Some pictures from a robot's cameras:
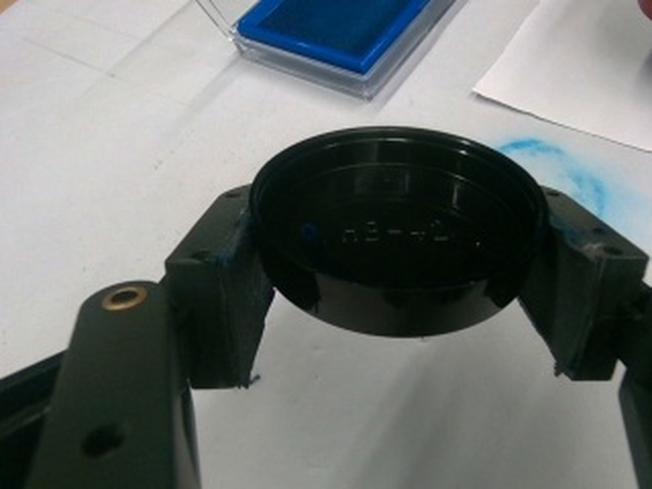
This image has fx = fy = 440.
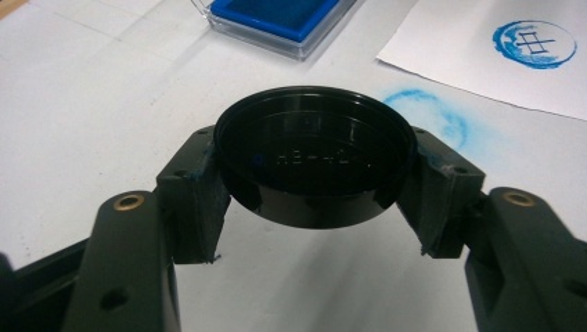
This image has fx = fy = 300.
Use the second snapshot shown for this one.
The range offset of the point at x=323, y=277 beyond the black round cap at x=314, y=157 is 4 centimetres.
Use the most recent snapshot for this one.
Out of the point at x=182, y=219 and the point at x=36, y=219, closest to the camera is the point at x=182, y=219.
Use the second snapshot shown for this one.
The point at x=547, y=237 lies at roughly 6 centimetres from the camera.
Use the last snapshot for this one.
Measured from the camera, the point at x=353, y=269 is 13 centimetres away.
